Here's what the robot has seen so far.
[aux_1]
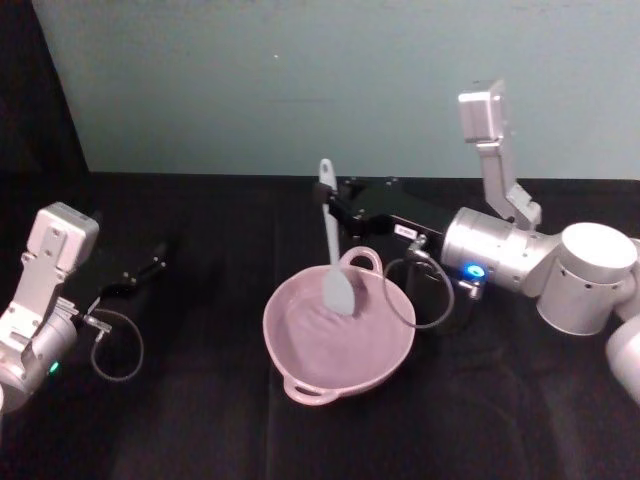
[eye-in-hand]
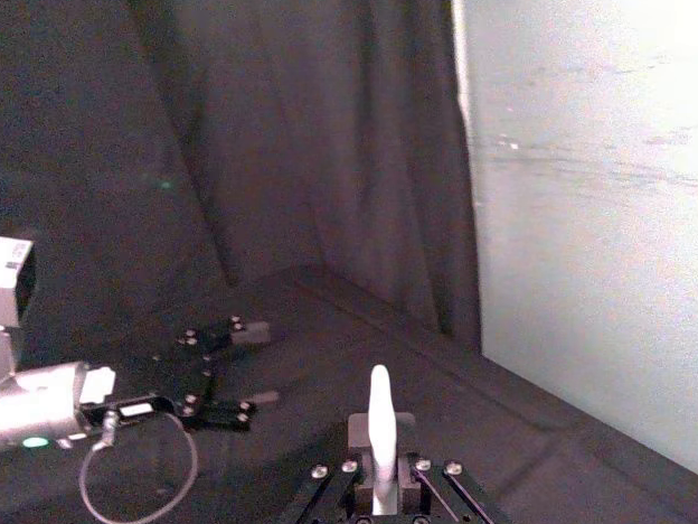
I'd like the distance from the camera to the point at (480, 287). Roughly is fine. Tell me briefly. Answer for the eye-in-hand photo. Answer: Maybe 36 inches.
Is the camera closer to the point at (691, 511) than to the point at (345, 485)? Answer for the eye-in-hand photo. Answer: No
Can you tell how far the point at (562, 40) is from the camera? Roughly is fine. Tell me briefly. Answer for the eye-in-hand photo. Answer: That's 24 inches.
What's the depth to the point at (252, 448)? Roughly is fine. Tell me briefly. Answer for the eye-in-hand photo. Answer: It's 17 inches away.
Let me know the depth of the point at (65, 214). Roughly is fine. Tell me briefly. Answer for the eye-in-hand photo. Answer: It's about 27 inches away.
